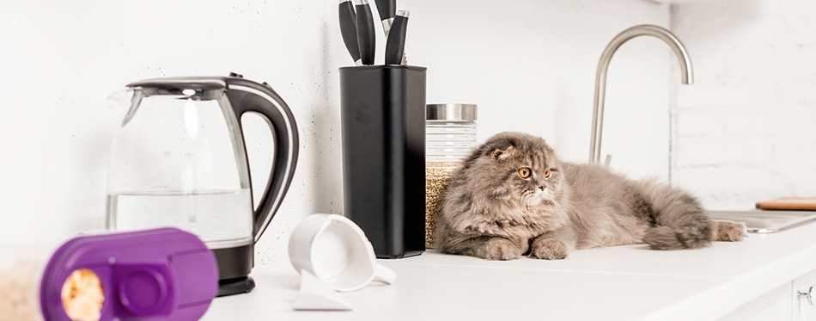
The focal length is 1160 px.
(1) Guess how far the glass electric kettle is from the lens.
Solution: 1.18 m
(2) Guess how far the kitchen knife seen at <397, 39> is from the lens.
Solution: 1.48 m
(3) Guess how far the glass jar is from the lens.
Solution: 1.67 m
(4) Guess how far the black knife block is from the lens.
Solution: 1.47 m
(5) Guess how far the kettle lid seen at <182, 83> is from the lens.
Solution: 1.18 m
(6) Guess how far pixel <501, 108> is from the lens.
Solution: 2.01 m
